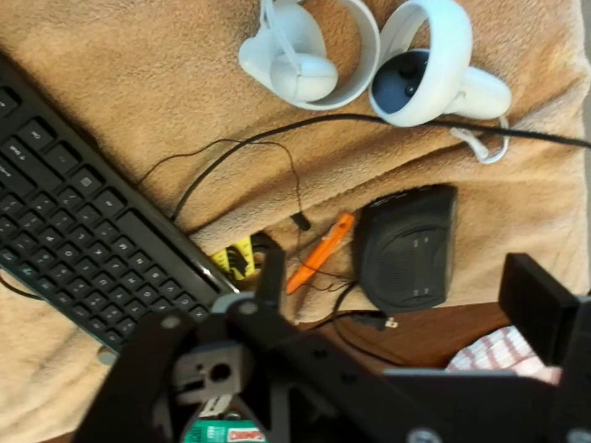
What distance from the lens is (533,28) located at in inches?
14.83

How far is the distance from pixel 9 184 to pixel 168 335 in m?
0.326

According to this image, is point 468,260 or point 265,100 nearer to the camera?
point 265,100

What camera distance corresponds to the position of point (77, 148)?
36.0cm

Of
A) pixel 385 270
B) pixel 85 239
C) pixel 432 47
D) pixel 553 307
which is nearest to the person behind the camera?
pixel 553 307

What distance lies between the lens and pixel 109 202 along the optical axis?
0.376m

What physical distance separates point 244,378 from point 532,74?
0.397 meters

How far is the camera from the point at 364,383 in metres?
0.083

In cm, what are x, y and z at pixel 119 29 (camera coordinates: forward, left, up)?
(34.0, 13.1, 14.3)

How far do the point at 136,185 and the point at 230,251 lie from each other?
0.102 metres

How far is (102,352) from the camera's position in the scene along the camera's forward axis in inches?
18.59

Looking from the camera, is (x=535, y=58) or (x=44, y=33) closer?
(x=44, y=33)

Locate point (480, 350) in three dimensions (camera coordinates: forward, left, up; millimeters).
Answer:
(532, -221, -154)

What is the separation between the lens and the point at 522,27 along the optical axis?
0.375 meters

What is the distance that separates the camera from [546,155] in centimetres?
42.9

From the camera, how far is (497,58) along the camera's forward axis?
38.6cm

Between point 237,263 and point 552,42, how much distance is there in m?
0.343

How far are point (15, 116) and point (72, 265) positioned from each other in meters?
0.131

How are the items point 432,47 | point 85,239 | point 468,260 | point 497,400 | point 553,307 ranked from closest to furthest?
point 497,400
point 553,307
point 432,47
point 85,239
point 468,260

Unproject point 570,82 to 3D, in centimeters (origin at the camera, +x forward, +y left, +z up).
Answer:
(40.5, -25.1, 12.6)

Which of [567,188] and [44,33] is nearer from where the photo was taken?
[44,33]

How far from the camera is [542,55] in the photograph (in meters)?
0.389

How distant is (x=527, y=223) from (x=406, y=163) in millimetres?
168
